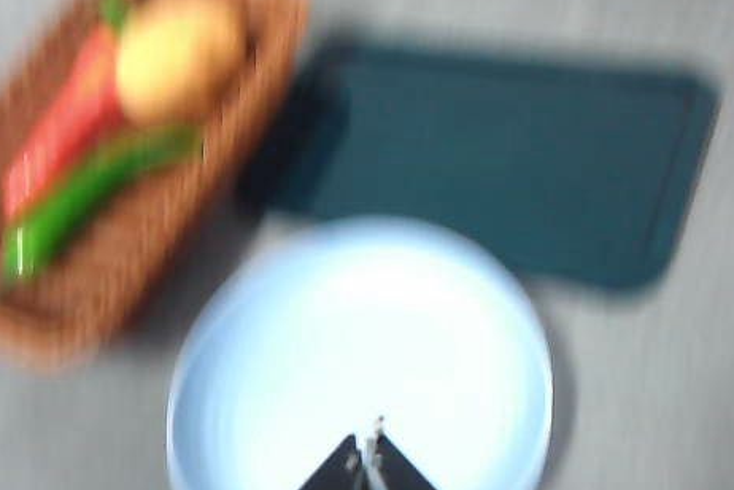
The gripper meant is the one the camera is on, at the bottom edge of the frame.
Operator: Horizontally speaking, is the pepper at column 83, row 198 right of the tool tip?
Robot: no
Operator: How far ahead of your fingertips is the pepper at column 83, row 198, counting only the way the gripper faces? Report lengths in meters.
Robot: about 0.341 metres
